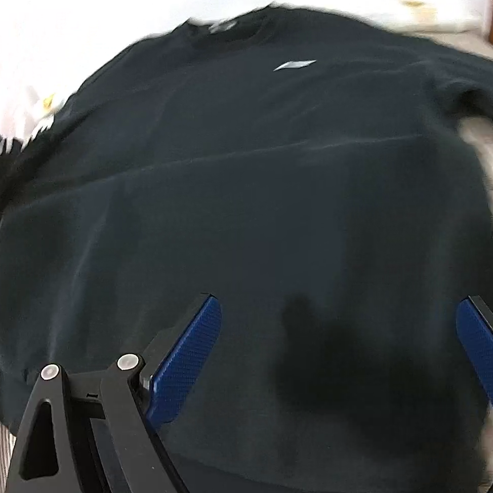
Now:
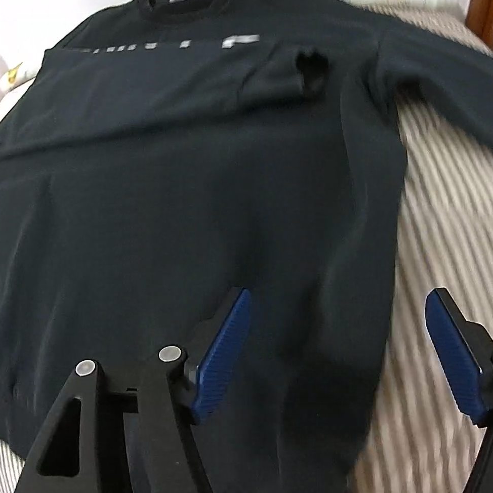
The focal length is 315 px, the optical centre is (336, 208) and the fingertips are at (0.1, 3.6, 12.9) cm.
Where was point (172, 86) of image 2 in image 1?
[231, 110]
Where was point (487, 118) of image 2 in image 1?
out of view
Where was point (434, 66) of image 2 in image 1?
[481, 82]
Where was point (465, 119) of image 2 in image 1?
out of view
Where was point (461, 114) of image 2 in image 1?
out of view
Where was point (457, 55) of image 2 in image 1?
out of view
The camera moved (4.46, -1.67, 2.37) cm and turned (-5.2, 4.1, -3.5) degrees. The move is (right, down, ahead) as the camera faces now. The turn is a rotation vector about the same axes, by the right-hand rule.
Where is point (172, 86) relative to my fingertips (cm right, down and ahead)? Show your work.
Same point in image 1: (231, 110)
Lens distortion: too large to triangulate
Depth: about 22.8 cm
Right of the camera: about -14.0 cm
Down from the camera: about -10.4 cm
Offset = (right, down, depth) - fingertips = (-14.0, -10.4, 22.8) - (0.1, 3.6, 12.9) = (-14.1, -14.0, 9.9) cm
Between the fingers? no
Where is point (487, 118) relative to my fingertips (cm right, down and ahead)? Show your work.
Same point in image 1: out of view, so can't triangulate
Depth: about 22.1 cm
Right of the camera: about 11.9 cm
Down from the camera: about -7.1 cm
Offset = (right, down, depth) - fingertips = (11.9, -7.1, 22.1) - (0.1, 3.6, 12.9) = (11.8, -10.7, 9.2) cm
Between the fingers? no
